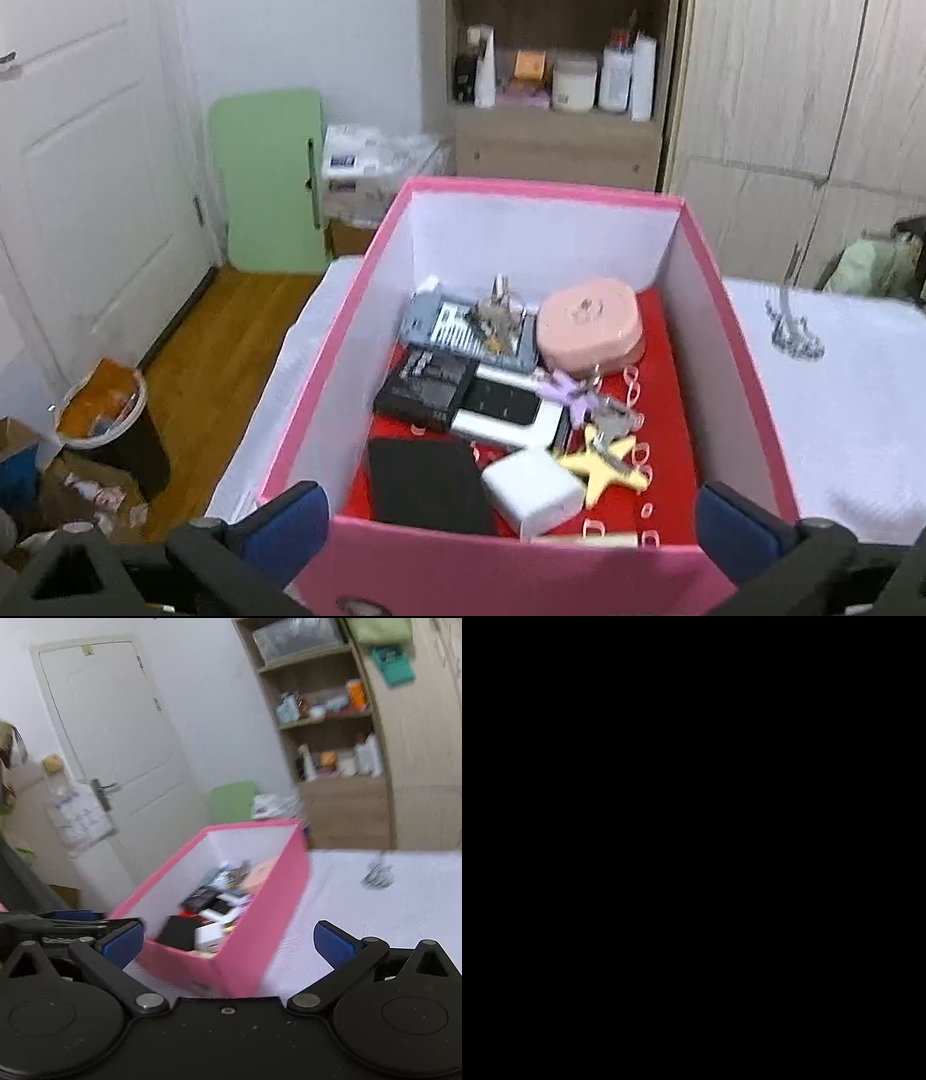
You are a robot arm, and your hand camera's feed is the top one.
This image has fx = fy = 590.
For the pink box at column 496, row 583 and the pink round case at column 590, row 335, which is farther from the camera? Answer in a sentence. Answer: Between the pink box at column 496, row 583 and the pink round case at column 590, row 335, the one lying at greater depth is the pink round case.
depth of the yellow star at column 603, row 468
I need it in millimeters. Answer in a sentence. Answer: The range from the camera to the yellow star at column 603, row 468 is 329 millimeters.
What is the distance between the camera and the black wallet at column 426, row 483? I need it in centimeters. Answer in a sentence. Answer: The black wallet at column 426, row 483 appears at a camera distance of 30.8 centimeters.
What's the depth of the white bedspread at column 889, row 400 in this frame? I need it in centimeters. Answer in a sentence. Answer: The depth of the white bedspread at column 889, row 400 is 41.1 centimeters.
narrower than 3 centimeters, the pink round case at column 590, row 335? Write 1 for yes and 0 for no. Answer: 0
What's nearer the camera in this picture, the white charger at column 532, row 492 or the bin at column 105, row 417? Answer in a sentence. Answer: In this photo, of the white charger at column 532, row 492 and the bin at column 105, row 417, the one closer to the camera is the white charger.
